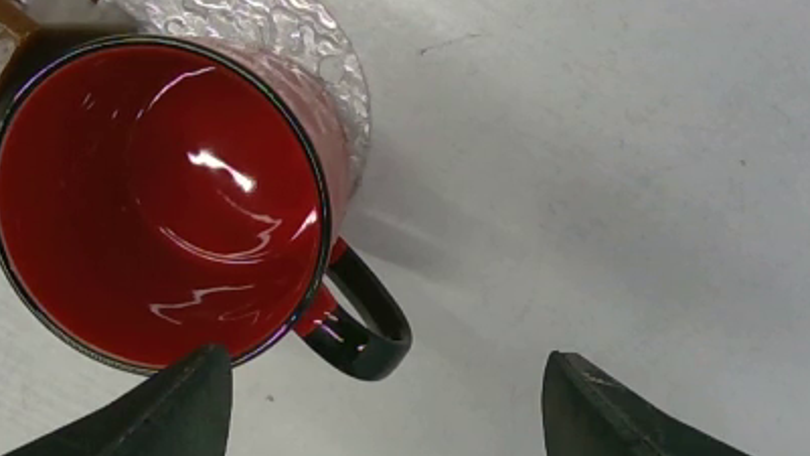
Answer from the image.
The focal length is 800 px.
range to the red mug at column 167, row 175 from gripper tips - 0.156 m.
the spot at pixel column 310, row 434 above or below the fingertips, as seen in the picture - Below.
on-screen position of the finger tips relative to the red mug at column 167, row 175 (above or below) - Below.
